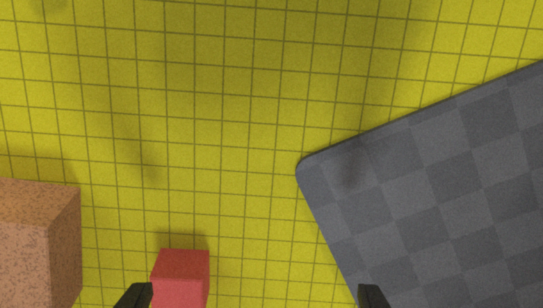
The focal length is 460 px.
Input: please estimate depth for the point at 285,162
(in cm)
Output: 19.6 centimeters
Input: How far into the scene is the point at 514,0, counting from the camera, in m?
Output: 0.168 meters
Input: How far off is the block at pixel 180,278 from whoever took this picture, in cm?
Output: 19.4 centimeters
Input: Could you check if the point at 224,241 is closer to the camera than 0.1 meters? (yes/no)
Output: no
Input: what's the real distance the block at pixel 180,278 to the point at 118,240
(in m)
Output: 0.039 meters
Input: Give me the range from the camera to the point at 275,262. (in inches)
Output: 8.5 inches
